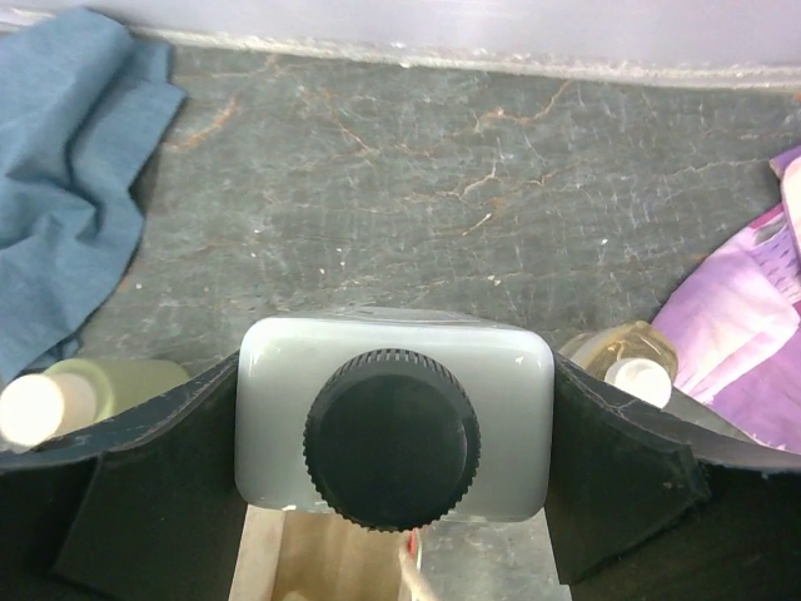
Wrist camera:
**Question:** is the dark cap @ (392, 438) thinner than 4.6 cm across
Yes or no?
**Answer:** Yes.

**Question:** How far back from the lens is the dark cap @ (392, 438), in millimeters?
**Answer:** 91 mm.

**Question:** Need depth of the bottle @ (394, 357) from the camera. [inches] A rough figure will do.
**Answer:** 4 in.

